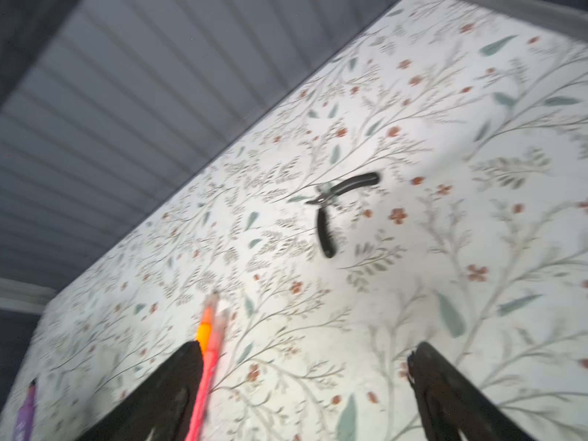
Q: Would you say the pink pen at (x=210, y=354) is left or right of the gripper?
a) right
b) left
A: b
Q: How far forward is the pink pen at (x=210, y=354), measured from the fingertips along where the gripper points?
a) 6.5 centimeters
b) 23.3 centimeters
c) 12.3 centimeters
d) 3.5 centimeters
A: c
